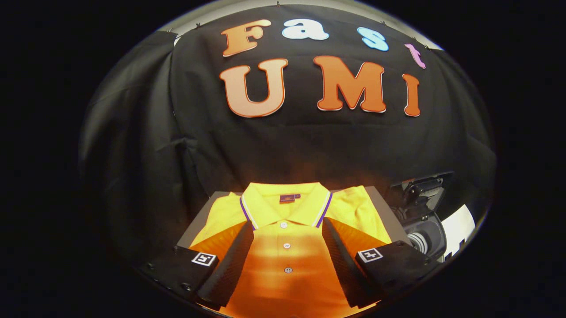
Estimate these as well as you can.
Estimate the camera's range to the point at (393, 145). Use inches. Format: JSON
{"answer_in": 26.4}
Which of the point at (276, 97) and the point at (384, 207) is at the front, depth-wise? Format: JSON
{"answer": "point at (384, 207)"}
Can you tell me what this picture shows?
A fisheye view shows a yellow collared shirt between two gripper fingers with square markers, in front of a black cloth with colourful letters spelling "Fast UMI" and a camera-like device to the right.
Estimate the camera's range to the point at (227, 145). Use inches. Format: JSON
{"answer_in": 28.9}
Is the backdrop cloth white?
No, the backdrop cloth is black.
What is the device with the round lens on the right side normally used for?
It looks like a camera, which is normally used for taking photos or recording video.
